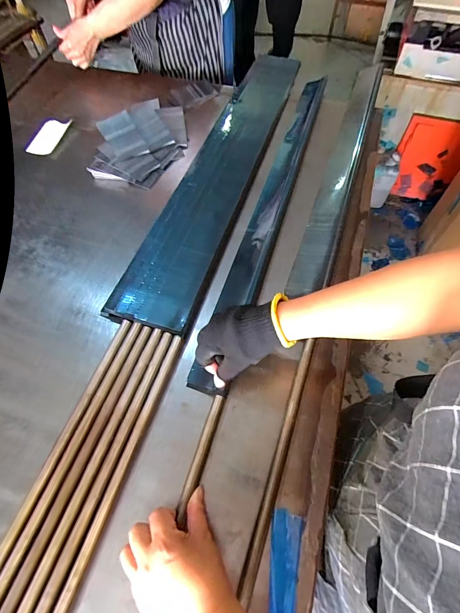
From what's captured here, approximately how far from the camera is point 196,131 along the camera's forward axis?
786 millimetres

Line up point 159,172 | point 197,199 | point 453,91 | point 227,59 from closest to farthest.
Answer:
point 197,199
point 159,172
point 227,59
point 453,91

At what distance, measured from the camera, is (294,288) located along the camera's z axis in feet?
1.775

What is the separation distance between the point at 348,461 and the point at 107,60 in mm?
2694

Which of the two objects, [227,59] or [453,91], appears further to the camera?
[453,91]

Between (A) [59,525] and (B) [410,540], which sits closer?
(B) [410,540]

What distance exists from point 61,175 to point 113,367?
0.496 meters

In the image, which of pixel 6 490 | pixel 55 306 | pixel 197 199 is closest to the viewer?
pixel 6 490

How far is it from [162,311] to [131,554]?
0.986 feet

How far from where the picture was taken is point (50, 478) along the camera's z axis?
15.39 inches

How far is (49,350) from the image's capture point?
0.489 meters

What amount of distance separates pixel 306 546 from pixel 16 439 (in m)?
0.392

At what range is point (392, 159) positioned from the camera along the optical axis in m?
1.510

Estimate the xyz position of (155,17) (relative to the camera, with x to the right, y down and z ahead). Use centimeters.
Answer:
(-20.3, -79.1, 87.0)

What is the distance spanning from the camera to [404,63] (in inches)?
48.94

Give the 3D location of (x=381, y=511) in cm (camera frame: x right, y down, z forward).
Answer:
(11.3, 15.3, 23.7)

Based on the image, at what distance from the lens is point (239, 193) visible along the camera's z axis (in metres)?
0.643

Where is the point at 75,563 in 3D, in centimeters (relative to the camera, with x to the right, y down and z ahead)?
(-16.8, 28.1, 34.7)

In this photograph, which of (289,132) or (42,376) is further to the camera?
(289,132)

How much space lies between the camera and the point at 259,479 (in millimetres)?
402

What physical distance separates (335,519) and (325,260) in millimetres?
380

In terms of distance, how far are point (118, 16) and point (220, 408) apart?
1.058 m

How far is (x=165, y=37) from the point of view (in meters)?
0.911
